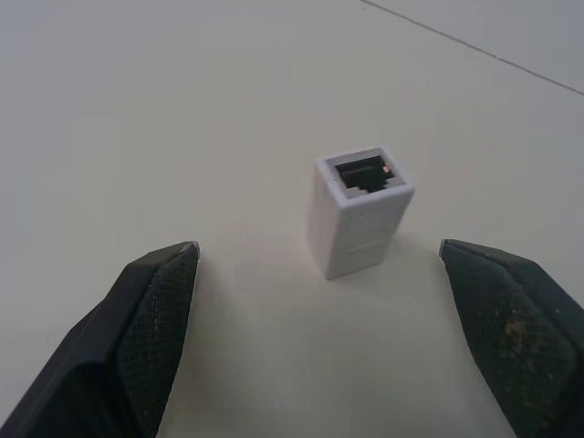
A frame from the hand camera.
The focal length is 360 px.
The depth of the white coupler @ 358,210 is 3.2 inches.
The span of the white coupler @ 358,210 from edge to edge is 1.1 inches.
